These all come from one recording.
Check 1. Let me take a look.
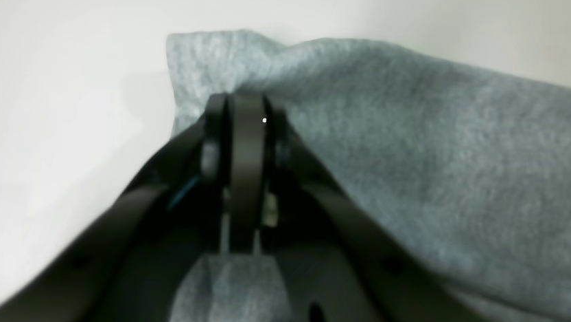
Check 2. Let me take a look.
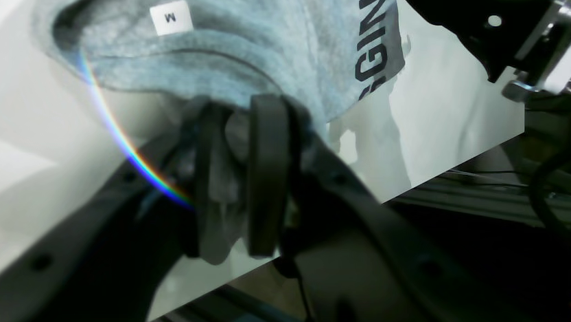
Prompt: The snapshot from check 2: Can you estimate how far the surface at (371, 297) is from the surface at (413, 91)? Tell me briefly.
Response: About 31.2 cm, straight-line.

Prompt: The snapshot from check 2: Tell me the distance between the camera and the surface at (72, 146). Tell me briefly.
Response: 15.9 cm from the camera.

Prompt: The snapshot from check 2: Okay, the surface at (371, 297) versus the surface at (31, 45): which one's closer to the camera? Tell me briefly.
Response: It looks like the surface at (371, 297) is nearer.

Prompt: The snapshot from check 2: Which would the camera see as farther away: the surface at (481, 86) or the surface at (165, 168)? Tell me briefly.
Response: The surface at (481, 86) is deeper.

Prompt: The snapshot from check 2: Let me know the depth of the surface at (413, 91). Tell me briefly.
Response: The surface at (413, 91) sits about 35.1 cm away.

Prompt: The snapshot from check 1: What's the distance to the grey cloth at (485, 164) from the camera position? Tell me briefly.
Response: The grey cloth at (485, 164) sits about 16.2 cm away.

